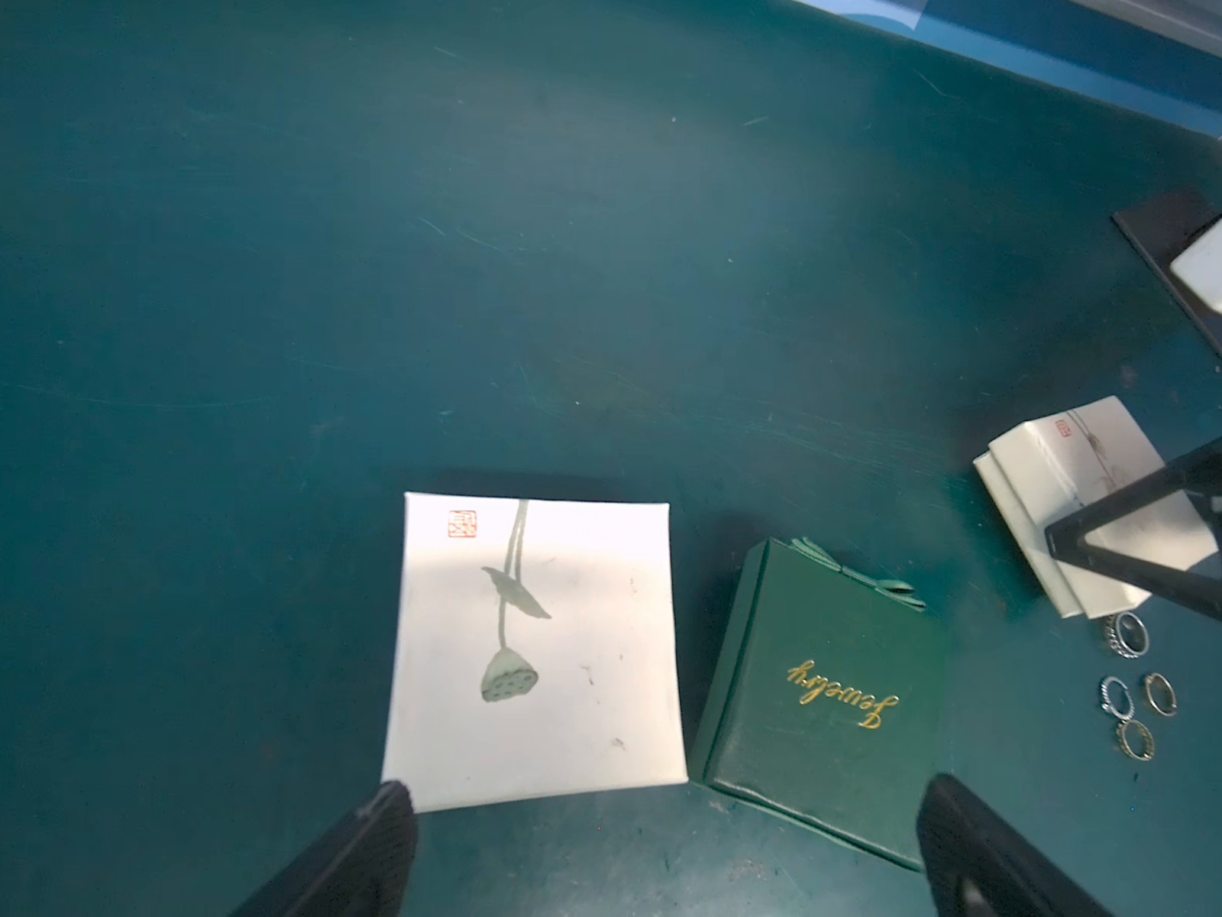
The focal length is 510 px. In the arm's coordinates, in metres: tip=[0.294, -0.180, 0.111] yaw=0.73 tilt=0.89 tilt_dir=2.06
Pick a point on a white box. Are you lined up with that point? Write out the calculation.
White box: at (535, 698)
Spot straight below the gripper: (607, 750)
Error right in the picture ≈ -0.023 m
Error up in the picture ≈ 0.014 m
Picture right, in the arm's axes = (cos(yaw), sin(yaw)) = (cos(0.73), sin(0.73)) = (0.745, 0.667)
Picture up, in the arm's axes = (-sin(yaw), cos(yaw)) = (-0.667, 0.745)
Move = error right × picture right + error up × picture up = -0.023 × (0.745, 0.667) + 0.014 × (-0.667, 0.745) = (-0.026, -0.005) m
Goal = tip + move = (0.294, -0.180) + (-0.026, -0.005) = (0.268, -0.185) m
Distance to move = √((-0.026)² + (-0.005)²) = 0.026 m
Lined up (within 0.02 m)? 0.026 ≥ 0.02, so no
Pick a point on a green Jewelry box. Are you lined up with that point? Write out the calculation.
Green Jewelry box: at (820, 720)
Spot straight below the gripper: (607, 750)
Error right in the picture ≈ 0.073 m
Error up in the picture ≈ 0.008 m
Picture right, in the arm's axes = (cos(yaw), sin(yaw)) = (cos(0.73), sin(0.73)) = (0.745, 0.667)
Picture up, in the arm's axes = (-sin(yaw), cos(yaw)) = (-0.667, 0.745)
Move = error right × picture right + error up × picture up = 0.073 × (0.745, 0.667) + 0.008 × (-0.667, 0.745) = (0.049, 0.055) m
Goal = tip + move = (0.294, -0.180) + (0.049, 0.055) = (0.343, -0.125) m
Distance to move = √(0.049² + 0.055²) = 0.074 m
Lined up (within 0.02 m)? 0.074 ≥ 0.02, so no
